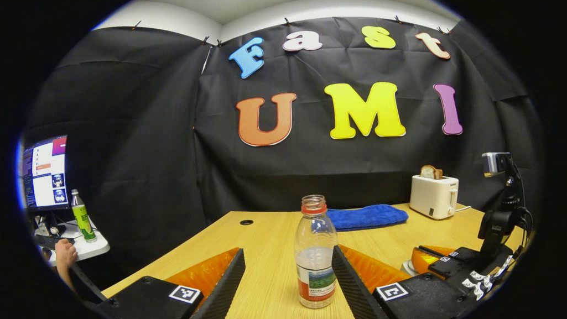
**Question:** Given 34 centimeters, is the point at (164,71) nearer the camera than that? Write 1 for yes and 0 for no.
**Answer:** 0

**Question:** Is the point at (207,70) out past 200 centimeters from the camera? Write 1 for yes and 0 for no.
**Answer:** 0

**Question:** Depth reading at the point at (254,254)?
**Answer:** 37.2 centimeters.

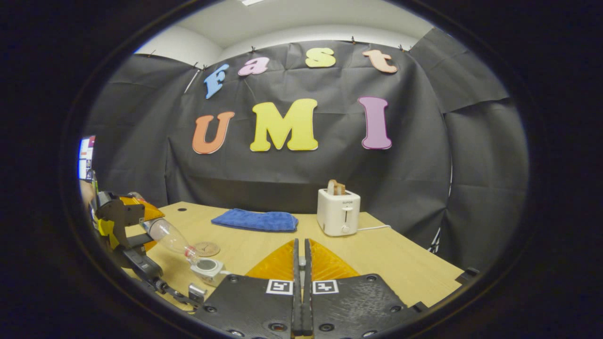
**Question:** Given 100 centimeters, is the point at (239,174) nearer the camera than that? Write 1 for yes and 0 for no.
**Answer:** 1

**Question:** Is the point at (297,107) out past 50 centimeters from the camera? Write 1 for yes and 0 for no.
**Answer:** 1

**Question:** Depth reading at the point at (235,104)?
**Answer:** 81.8 centimeters.

